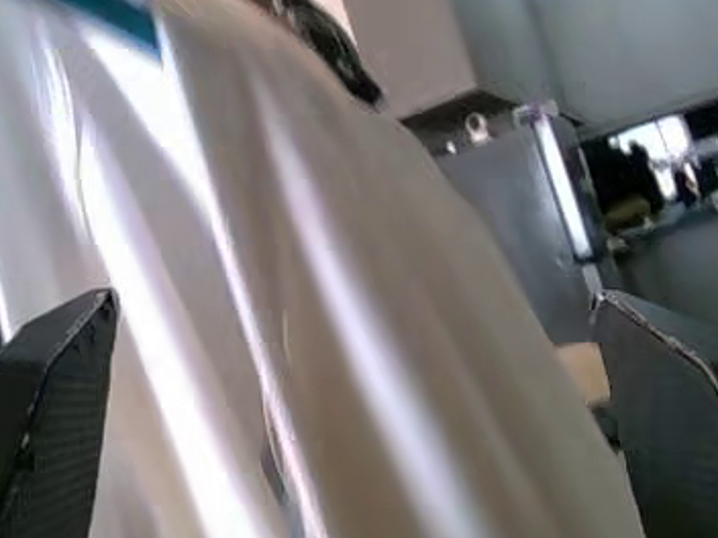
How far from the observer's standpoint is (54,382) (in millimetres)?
81

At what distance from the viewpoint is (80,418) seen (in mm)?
86

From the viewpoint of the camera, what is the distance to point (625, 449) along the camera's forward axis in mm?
100

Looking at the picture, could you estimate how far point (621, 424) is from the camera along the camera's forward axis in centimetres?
9.9

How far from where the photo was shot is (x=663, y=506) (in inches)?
3.53

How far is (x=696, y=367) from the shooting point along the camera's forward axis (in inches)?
3.31
